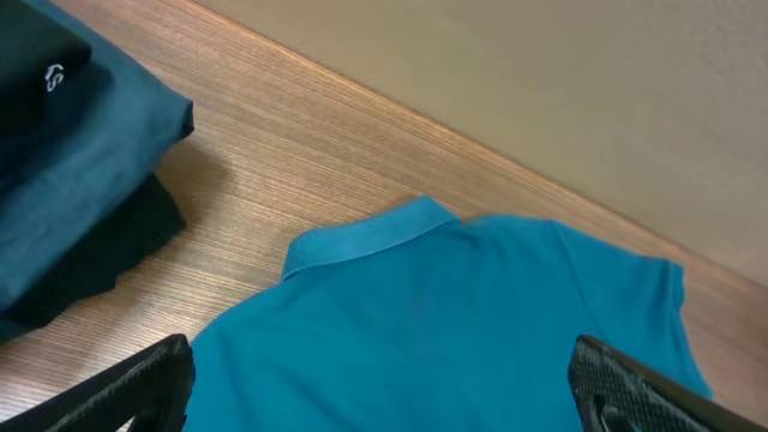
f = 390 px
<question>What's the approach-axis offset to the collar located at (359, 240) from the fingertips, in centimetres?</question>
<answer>It's 24.3 cm.</answer>
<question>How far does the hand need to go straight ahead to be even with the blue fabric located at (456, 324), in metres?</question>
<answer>0.211 m from the fingertips.</answer>
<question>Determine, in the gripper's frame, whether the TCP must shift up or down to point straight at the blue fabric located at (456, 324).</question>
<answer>The gripper should go down.</answer>
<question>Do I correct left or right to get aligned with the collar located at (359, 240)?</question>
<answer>left</answer>
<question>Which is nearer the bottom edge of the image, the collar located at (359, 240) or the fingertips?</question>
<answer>The fingertips are closer to the bottom edge than the collar located at (359, 240).</answer>
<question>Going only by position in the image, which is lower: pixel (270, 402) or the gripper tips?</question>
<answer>Pixel (270, 402) is lower in the image.</answer>
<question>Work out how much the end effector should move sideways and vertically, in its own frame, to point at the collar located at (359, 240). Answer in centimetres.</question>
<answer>Shift 2.3 cm left and 10.6 cm down.</answer>
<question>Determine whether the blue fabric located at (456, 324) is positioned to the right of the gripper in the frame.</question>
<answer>yes</answer>
